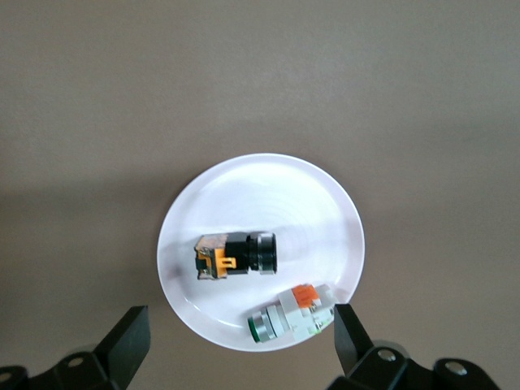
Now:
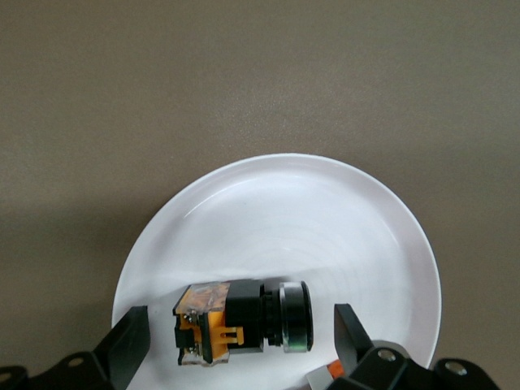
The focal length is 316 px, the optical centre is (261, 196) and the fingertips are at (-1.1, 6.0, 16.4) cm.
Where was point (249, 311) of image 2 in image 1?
[239, 249]
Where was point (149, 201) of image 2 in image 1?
[177, 182]
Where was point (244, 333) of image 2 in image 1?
[236, 261]
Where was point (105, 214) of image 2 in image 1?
[148, 189]
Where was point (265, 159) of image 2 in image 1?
[252, 157]
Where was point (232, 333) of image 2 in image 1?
[229, 261]
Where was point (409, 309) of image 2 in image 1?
[345, 253]
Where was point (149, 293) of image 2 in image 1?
[178, 240]
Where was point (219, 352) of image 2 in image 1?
[221, 272]
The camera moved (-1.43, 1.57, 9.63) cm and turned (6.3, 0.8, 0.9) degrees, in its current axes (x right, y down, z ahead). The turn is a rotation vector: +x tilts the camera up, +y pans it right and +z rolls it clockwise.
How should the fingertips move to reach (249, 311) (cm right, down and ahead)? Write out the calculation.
Same point in image 1: (239, 249)
Lens distortion: small
With the camera's turn undone = (239, 249) rotated by (-6.3, -0.8, -0.9) degrees = (235, 286)
Parallax in y = 286 - 311 = -25 px
Pixels from centre = 286 - 196 = 90 px
Depth = (focal length * move down - pixels from centre * move ahead) / parallax = (316 * 1.57 - 90 * 9.63) / (-25) = (496.12 - 866.7) / (-25) = -370.58 / (-25) = 14.8 cm
Right of the camera = (x - centre x) * depth / focal length = (249 - 261) * 14.8 / 316 = -0.6 cm
Down from the camera = (y - centre y) * depth / focal length = (311 - 196) * 14.8 / 316 = 5.4 cm
Offset = (right, down, depth) - fingertips = (-0.6, 5.4, 14.8) - (-1.1, 6.0, 16.4) = (0.5, -0.6, -1.6) cm
Would the fingertips close on that exact spot? yes
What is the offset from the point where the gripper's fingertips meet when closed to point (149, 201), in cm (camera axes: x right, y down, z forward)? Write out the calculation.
Same point in image 1: (177, 182)
Lens distortion: small
With the camera's turn undone = (177, 182) rotated by (-6.3, -0.8, -0.9) degrees = (172, 218)
Parallax in x = 172 - 149 = 23 px
Pixels from centre = 172 - 261 = -89 px
Depth = (focal length * move right - pixels from centre * move ahead) / parallax = (316 * (-1.43) - (-89) * 9.63) / 23 = (-451.88 - (-857.07)) / 23 = 405.19 / 23 = 17.6 cm
Right of the camera = (x - centre x) * depth / focal length = (149 - 261) * 17.6 / 316 = -6.2 cm
Down from the camera = (y - centre y) * depth / focal length = (201 - 196) * 17.6 / 316 = 0.3 cm
Offset = (right, down, depth) - fingertips = (-6.2, 0.3, 17.6) - (-1.1, 6.0, 16.4) = (-5.1, -5.7, 1.2) cm
Would the fingertips close on that exact spot? no
